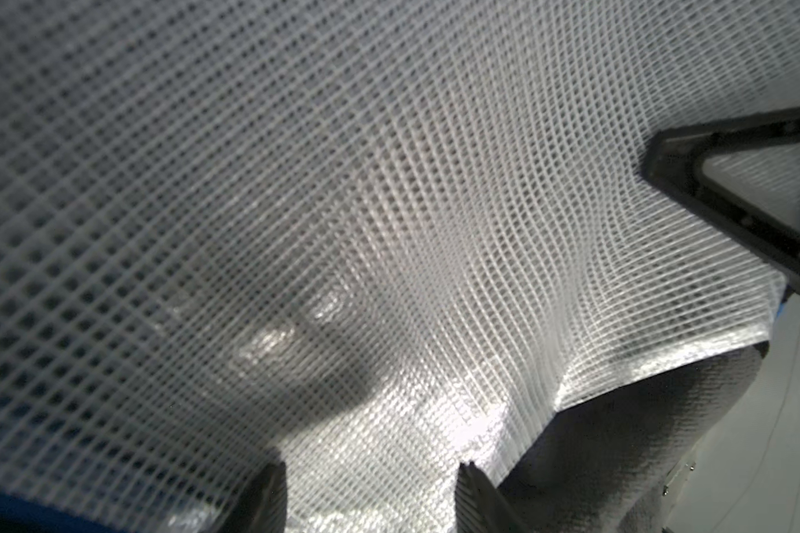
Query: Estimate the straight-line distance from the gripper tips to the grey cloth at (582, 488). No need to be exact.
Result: 10cm
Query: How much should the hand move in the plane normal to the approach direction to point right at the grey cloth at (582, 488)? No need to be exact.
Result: 8cm right / 5cm down
